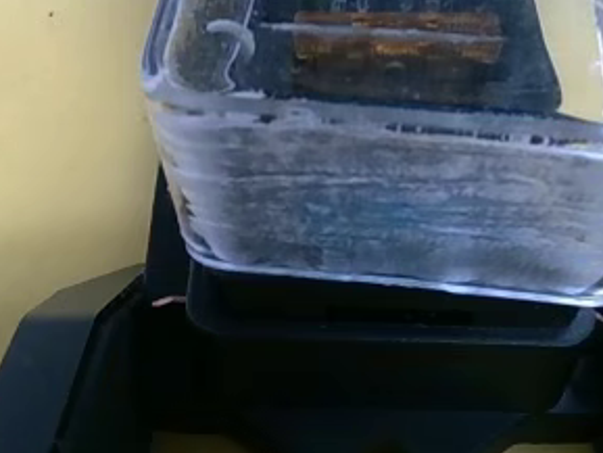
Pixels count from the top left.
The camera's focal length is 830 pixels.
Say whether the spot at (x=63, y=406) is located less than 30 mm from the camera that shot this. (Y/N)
N

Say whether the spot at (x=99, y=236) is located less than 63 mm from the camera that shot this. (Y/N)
N

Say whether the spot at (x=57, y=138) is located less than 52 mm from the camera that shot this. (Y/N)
N

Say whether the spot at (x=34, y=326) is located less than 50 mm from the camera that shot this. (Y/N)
N

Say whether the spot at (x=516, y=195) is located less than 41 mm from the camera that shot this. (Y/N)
N

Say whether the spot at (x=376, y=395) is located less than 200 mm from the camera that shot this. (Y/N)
Y

